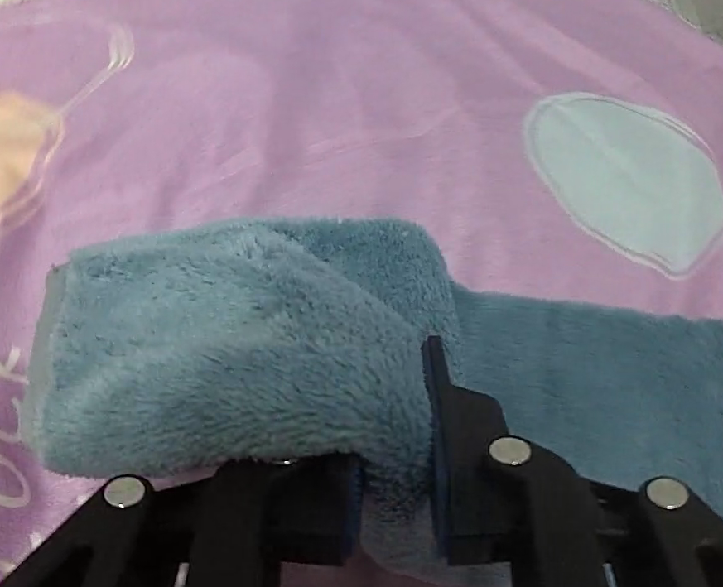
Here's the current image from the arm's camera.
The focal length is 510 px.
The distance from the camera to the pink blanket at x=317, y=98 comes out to 26.4 centimeters.
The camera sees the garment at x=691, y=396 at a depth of 17.5 centimeters.
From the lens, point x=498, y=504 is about 7.2 centimeters away.
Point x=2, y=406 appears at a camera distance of 13.9 centimeters.
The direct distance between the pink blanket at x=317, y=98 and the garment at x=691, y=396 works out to 23.7 centimeters.
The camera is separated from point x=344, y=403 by 8.8 centimeters.
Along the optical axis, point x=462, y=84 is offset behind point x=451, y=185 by 5.4 centimeters.
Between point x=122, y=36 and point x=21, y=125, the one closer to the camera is point x=21, y=125.
